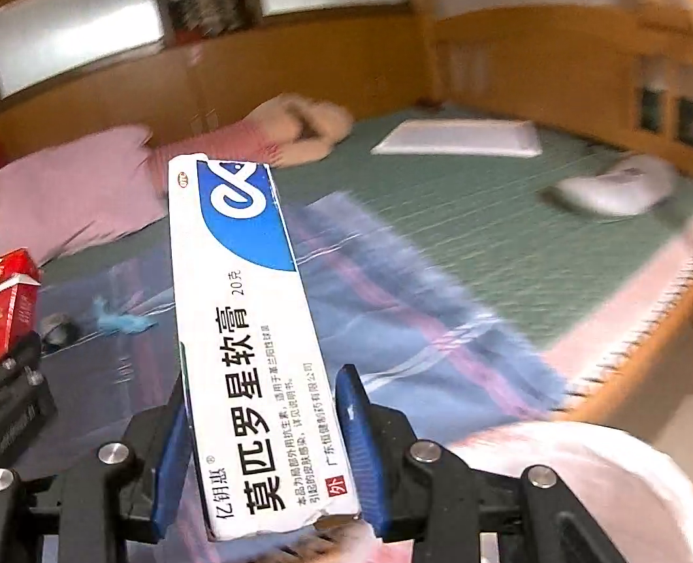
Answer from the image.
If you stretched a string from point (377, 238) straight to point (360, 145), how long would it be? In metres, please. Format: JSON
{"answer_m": 0.683}

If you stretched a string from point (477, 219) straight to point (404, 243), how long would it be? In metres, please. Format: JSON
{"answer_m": 0.171}

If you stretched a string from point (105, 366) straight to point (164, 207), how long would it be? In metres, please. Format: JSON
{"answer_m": 0.621}

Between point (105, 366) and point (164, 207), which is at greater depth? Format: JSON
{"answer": "point (164, 207)"}

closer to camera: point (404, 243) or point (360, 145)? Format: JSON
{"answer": "point (404, 243)"}

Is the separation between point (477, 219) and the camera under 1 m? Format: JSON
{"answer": true}

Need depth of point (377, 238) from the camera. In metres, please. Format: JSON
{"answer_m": 0.711}

